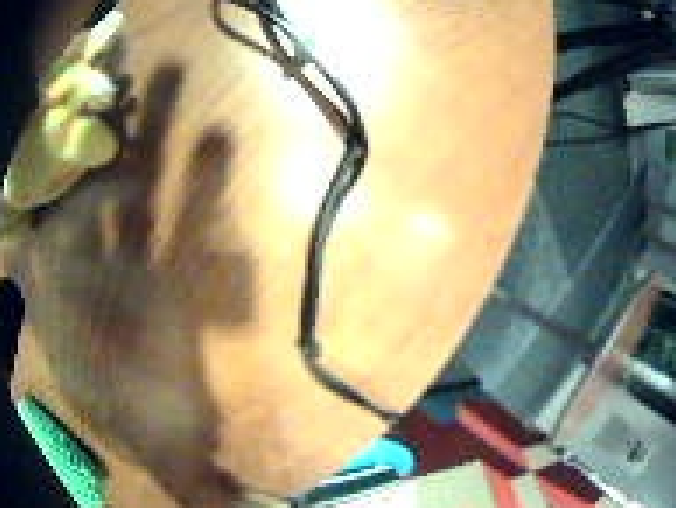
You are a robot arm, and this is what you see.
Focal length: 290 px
Query: What's the camera's distance to pixel (383, 194)? [m] Format: JSON
Result: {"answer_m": 0.139}
Query: Pixel (439, 257) is how far from the camera? [m] Format: JSON
Result: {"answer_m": 0.165}
Query: What is the Euclidean distance between pixel (439, 257) and pixel (383, 194)? [m] Format: JSON
Result: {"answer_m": 0.057}
Query: Is the gap between the camera and pixel (457, 387) smaller than 0.7 metres? Format: JSON
Result: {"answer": false}
Query: How far does the camera sit from pixel (239, 432)? [m] Format: JSON
Result: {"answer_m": 0.164}
